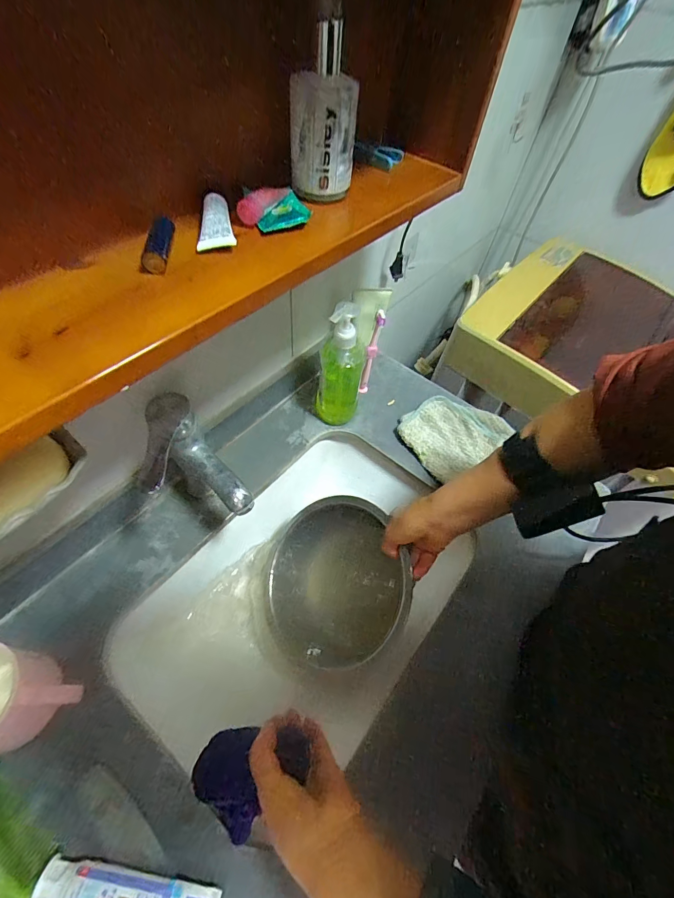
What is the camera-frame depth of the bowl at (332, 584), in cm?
50.8
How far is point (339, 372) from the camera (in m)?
0.509
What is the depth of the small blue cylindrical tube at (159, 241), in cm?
27.2
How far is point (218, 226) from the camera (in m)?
0.285
